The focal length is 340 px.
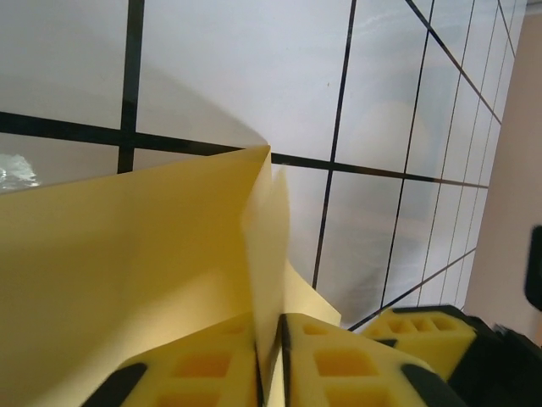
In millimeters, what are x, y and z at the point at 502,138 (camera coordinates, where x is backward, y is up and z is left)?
(-582, 117, -409)

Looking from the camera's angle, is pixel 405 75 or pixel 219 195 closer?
pixel 219 195

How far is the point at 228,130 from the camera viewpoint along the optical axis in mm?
108

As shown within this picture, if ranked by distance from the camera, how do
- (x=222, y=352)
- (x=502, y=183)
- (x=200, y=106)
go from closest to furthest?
(x=222, y=352)
(x=200, y=106)
(x=502, y=183)

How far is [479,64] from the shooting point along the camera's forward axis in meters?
0.347

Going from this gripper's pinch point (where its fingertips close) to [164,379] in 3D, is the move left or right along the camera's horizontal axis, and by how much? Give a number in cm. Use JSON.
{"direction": "left", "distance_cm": 2.0}

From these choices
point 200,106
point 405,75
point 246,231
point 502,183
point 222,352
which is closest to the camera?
point 222,352

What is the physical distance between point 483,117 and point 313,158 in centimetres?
37.1

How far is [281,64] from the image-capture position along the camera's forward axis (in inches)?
4.77

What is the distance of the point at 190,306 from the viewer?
0.108 m

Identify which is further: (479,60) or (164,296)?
(479,60)

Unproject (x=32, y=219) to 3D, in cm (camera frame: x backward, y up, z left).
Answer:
(-7.1, -0.3, 5.1)

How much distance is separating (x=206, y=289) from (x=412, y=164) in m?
0.190

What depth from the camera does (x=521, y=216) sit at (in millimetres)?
570

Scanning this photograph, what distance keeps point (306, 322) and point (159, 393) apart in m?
0.038

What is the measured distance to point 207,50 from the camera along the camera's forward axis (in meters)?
0.097

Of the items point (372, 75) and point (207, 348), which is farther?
point (372, 75)

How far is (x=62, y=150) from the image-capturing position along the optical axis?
7.3cm

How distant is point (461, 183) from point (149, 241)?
1.248ft

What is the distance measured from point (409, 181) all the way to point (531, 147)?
470mm

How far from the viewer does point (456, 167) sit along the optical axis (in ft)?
1.149

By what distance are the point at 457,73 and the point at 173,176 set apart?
29.6 centimetres

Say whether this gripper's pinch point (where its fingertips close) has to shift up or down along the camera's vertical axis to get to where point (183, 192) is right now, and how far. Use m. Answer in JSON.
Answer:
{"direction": "up", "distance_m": 0.038}

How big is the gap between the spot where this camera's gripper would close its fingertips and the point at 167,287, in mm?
34

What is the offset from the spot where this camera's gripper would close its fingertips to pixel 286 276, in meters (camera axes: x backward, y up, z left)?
(-0.053, 0.003, -0.006)

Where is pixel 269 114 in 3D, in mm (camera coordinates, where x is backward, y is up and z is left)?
(-121, 33, 0)

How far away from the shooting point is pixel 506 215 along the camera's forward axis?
0.582m
